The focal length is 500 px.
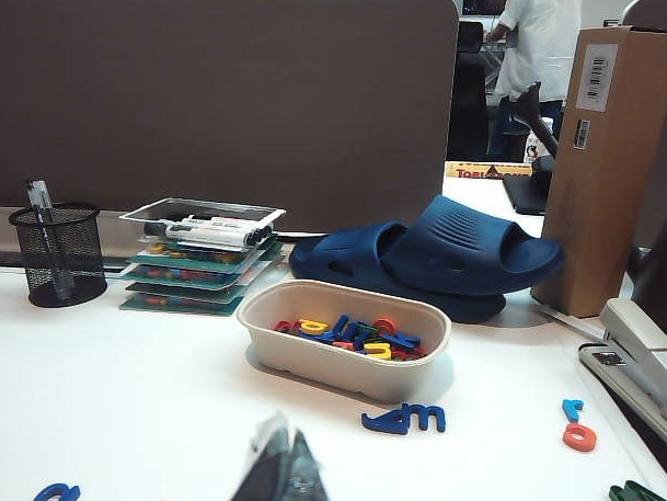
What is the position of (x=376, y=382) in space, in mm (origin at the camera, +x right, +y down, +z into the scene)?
(34, 105, 397)

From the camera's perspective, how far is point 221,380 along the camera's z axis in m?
0.437

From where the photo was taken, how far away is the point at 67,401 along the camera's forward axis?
0.409 m

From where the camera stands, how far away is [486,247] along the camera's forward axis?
20.10 inches

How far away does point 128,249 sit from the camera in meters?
0.740

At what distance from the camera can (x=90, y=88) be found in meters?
0.695

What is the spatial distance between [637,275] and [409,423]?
35.7cm

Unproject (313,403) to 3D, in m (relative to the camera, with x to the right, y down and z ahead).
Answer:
(-0.016, 0.125, 0.408)

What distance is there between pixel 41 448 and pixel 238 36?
516 millimetres

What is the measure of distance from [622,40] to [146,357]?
1.717 ft

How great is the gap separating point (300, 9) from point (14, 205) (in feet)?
1.740

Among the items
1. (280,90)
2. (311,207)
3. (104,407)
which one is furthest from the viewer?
(311,207)

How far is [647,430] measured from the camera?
380mm

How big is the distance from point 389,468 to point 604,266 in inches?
13.39

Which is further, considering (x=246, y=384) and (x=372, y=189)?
(x=372, y=189)

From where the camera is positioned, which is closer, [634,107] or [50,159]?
[634,107]

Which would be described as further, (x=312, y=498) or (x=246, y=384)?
(x=246, y=384)

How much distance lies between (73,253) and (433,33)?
1.649 feet

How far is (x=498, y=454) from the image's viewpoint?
0.357m

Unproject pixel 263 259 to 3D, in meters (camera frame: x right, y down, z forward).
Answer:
(-0.092, 0.011, 0.651)

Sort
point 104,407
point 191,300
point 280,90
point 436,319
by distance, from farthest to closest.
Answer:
point 280,90, point 191,300, point 436,319, point 104,407

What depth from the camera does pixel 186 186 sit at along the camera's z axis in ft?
2.422

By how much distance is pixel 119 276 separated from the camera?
581mm
